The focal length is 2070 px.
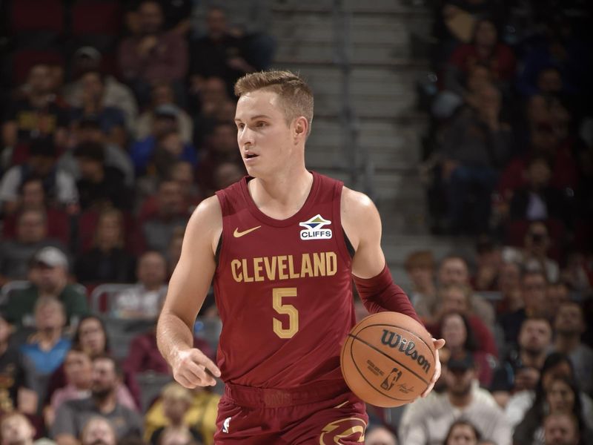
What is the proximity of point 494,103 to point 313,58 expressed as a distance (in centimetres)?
266

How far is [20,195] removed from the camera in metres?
19.8

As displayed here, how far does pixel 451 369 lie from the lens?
15.6 meters

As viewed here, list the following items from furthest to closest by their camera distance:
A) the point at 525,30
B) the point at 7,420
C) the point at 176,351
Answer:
the point at 525,30, the point at 7,420, the point at 176,351

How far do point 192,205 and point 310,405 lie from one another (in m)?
11.9

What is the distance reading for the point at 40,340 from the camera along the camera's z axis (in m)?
16.6

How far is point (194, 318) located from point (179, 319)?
25 centimetres

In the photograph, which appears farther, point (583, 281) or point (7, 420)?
point (583, 281)

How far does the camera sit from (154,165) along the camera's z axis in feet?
67.7

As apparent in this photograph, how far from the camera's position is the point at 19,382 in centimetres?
1609

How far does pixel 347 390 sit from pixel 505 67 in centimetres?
1604

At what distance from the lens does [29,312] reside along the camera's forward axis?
17.4 metres

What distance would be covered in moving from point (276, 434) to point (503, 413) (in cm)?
785

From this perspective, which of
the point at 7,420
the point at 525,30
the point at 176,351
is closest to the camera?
the point at 176,351

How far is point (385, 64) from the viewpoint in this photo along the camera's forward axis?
78.3ft

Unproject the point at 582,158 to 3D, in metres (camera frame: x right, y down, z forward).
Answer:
(3.07, -0.69, 22.25)

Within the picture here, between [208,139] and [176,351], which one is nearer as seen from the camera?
[176,351]

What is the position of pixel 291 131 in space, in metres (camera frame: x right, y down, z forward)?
(-0.02, -0.36, 8.20)

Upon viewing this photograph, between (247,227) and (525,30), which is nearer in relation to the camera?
(247,227)

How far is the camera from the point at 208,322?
1706 centimetres

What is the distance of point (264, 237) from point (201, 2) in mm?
16720

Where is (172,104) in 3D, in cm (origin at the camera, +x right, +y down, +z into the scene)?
(-131, -125, 2186)

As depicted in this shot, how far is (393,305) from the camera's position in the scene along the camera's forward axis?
8.45 metres
